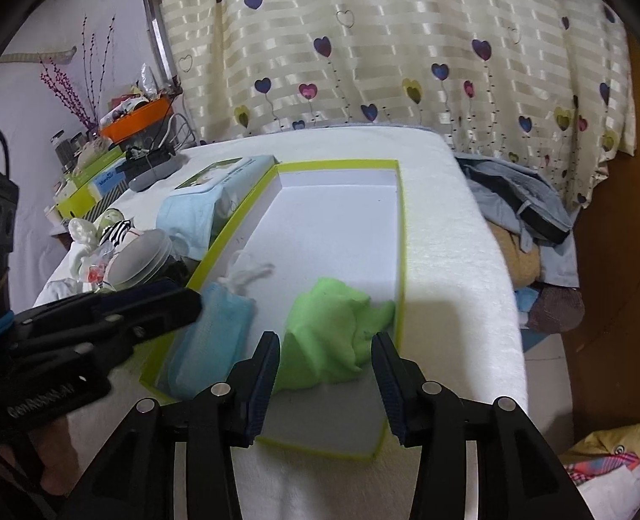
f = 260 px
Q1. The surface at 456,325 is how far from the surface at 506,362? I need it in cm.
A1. 4.6

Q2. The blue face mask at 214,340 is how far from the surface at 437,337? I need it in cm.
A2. 14.7

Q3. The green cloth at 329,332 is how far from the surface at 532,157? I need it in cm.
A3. 80.1

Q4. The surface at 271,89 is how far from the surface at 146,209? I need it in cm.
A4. 45.7

